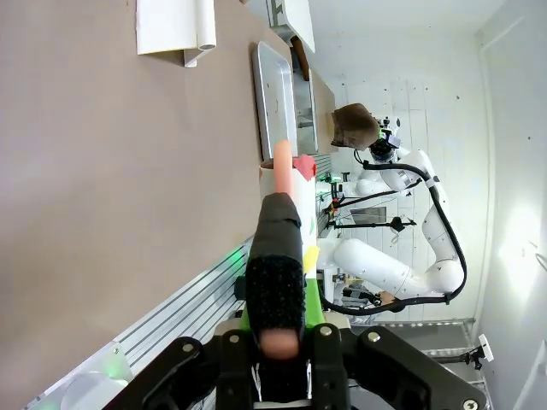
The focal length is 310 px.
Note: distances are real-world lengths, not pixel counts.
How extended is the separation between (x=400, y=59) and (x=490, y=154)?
65.86 inches

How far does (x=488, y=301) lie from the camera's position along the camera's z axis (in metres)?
3.38

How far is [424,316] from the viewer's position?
4038 mm

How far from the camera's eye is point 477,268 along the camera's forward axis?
3.60 meters

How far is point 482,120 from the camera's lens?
320.7 cm

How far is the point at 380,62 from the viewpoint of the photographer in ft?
11.45

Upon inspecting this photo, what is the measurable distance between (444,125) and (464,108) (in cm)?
37.8

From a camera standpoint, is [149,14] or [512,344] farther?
[512,344]

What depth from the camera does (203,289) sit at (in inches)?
28.21

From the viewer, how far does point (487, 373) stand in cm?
309.2

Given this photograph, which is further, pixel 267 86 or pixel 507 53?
pixel 507 53

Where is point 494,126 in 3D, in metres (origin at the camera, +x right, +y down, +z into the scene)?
(2.658, -1.165, 3.047)

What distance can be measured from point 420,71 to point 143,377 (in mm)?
4241

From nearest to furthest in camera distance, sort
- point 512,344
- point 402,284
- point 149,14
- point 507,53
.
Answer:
point 149,14 → point 402,284 → point 507,53 → point 512,344

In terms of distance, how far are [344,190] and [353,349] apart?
7.371ft

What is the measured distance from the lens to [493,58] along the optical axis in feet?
8.73

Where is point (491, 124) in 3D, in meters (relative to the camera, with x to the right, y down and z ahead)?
(2.678, -1.220, 3.117)

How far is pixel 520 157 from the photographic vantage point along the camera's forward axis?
250.0 centimetres

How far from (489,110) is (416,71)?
1069 mm

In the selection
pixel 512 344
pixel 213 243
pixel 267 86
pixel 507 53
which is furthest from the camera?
pixel 512 344

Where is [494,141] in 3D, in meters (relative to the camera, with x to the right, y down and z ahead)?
(2.667, -0.989, 3.095)

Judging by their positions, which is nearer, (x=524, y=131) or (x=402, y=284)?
(x=402, y=284)

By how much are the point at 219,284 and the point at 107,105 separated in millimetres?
577
